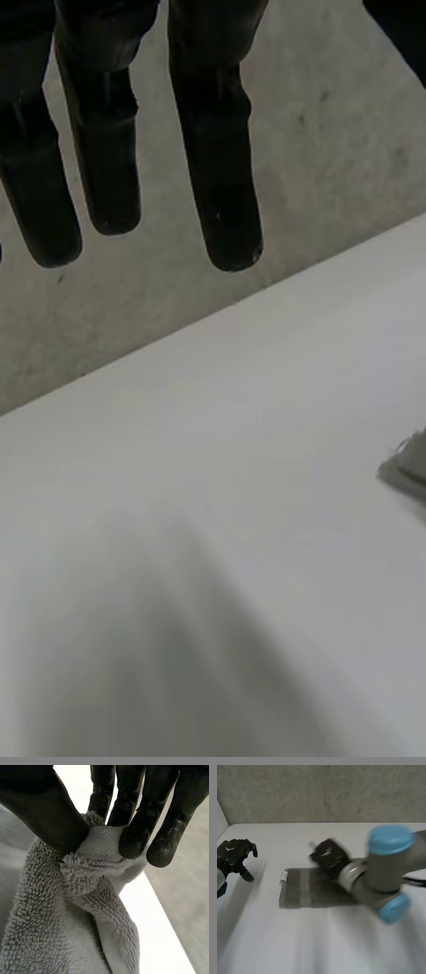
Input: What distance separates the spot at [186, 917] from the camera?
A. 0.29 meters B. 0.56 meters
Output: B
Input: How far are the spot at [179, 892] and the spot at [137, 908] from each other?
A. 0.26 meters B. 0.38 meters
Output: A
Input: Which is nearer to us in this shot, the spot at [179, 892] or the spot at [139, 881]?
A. the spot at [139, 881] B. the spot at [179, 892]
Output: A
Input: At what distance from the camera does the spot at [189, 941] appear?
A. 0.53 meters B. 0.90 meters
Output: A
Input: Tell me the distance between the camera and the spot at [200, 932].
A. 0.13 meters B. 0.06 meters C. 0.26 meters D. 0.53 meters
Output: D
Input: camera to the spot at [179, 952] distance pls
A. 0.71 meters B. 0.40 meters
Output: B
Input: Find the distance between the spot at [137, 908] and the camera.
A. 0.40 meters B. 0.24 meters
Output: A
